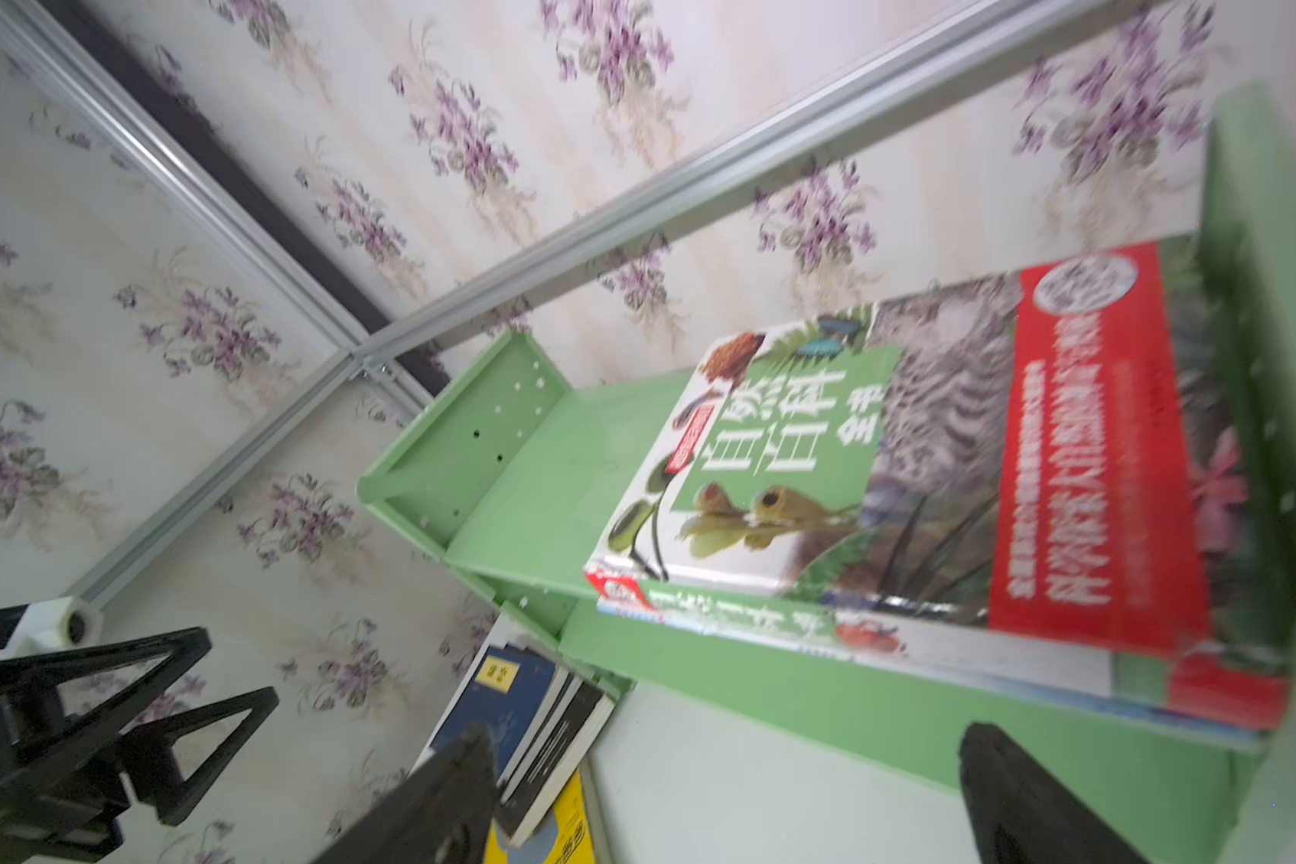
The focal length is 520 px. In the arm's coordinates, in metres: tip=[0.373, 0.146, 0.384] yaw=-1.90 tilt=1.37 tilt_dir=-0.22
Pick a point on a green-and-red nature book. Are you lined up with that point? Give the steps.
Green-and-red nature book: at (932, 461)
Spot straight below the gripper: (838, 854)
Offset right in the picture: about 0.059 m
Offset up in the picture: about 0.109 m
Picture right, in the arm's axes = (cos(yaw), sin(yaw)) = (cos(-1.90), sin(-1.90)) = (-0.323, -0.946)
Picture up, in the arm's axes = (-sin(yaw), cos(yaw)) = (0.946, -0.323)
Move = offset right * picture right + offset up * picture up = 0.059 * (-0.323, -0.946) + 0.109 * (0.946, -0.323) = (0.084, -0.091) m
New position = tip + move = (0.373, 0.146) + (0.084, -0.091) = (0.457, 0.055) m
Length of the move = sqrt(0.084^2 + (-0.091)^2) = 0.124 m
Lined up (within 0.02 m)? 0.124 >= 0.02, so no
